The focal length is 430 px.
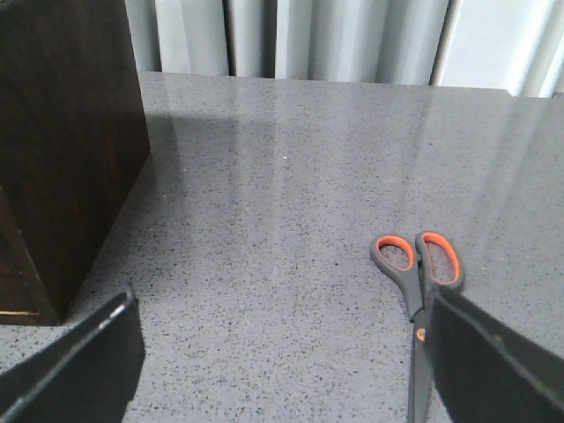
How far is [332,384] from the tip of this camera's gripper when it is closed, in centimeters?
20.1

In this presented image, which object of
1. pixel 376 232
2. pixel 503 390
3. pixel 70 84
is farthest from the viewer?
pixel 376 232

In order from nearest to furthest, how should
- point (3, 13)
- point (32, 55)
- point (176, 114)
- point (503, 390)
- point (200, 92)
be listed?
point (503, 390) → point (3, 13) → point (32, 55) → point (176, 114) → point (200, 92)

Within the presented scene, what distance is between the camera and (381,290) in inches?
14.20

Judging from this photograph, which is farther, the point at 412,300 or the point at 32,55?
the point at 412,300

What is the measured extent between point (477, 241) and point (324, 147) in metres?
0.216

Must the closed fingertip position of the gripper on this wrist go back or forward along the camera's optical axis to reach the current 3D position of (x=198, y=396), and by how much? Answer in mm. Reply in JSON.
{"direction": "forward", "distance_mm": 167}

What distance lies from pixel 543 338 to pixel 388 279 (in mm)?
120

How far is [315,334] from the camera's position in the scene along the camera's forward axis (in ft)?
1.065

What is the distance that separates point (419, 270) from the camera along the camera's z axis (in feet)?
1.231

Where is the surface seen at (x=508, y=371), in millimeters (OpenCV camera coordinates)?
(40, 30, 77)

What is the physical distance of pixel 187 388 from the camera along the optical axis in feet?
0.948

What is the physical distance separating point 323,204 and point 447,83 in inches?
15.68

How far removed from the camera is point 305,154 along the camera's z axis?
53.1 cm

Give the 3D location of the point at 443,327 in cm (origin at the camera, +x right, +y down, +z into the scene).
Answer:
(3.8, 3.0, 10.4)

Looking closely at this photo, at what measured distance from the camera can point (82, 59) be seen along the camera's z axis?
336mm

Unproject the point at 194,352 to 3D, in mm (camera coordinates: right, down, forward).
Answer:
(-65, 107, 310)

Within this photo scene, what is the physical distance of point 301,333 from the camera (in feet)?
1.066

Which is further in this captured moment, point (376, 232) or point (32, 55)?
point (376, 232)

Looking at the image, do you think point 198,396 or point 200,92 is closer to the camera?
point 198,396

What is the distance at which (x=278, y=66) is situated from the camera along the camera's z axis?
71.6 centimetres

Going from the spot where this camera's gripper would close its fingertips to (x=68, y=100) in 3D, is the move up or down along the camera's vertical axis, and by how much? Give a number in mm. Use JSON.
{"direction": "up", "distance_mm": 105}

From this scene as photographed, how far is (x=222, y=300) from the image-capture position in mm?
348

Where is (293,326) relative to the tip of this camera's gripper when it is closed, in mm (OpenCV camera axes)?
(6, 63, 213)

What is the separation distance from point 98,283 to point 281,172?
0.229 meters

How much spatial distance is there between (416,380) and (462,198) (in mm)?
237

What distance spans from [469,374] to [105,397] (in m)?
0.077
